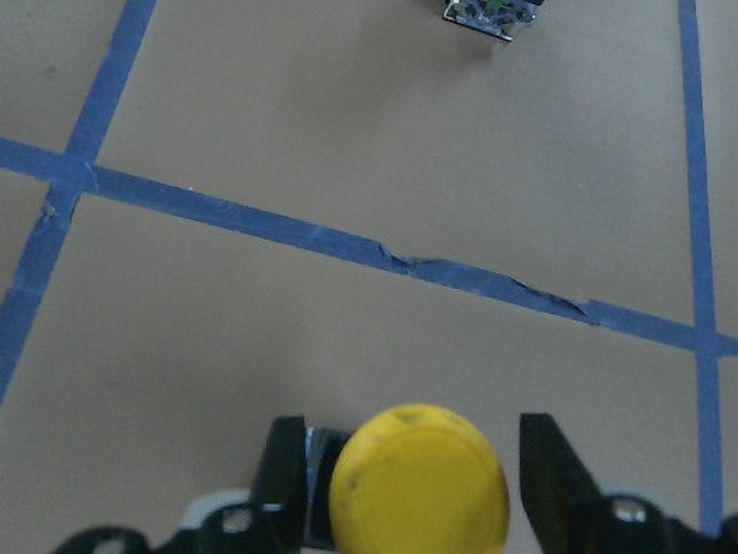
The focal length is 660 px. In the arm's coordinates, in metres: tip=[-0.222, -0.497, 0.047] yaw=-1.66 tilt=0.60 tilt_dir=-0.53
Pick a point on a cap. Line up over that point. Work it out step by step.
Cap: pixel (420, 481)
Going straight down, the gripper lands at: (411, 451)
Error right in the picture ~ -0.005 m
Error up in the picture ~ -0.008 m
Picture right, in the arm's axes = (cos(yaw), sin(yaw)) = (cos(-1.66), sin(-1.66)) = (-0.089, -0.996)
Picture up, in the arm's axes = (-sin(yaw), cos(yaw)) = (0.996, -0.089)
Move = error right * picture right + error up * picture up = -0.005 * (-0.089, -0.996) + (-0.008) * (0.996, -0.089) = (-0.008, 0.006) m
Target = tip + move = (-0.222, -0.497) + (-0.008, 0.006) = (-0.230, -0.491) m
Distance to move = sqrt((-0.008)**2 + 0.006**2) = 0.010 m
Lined up before moving (within 0.02 m)? 0.010 < 0.02, so yes
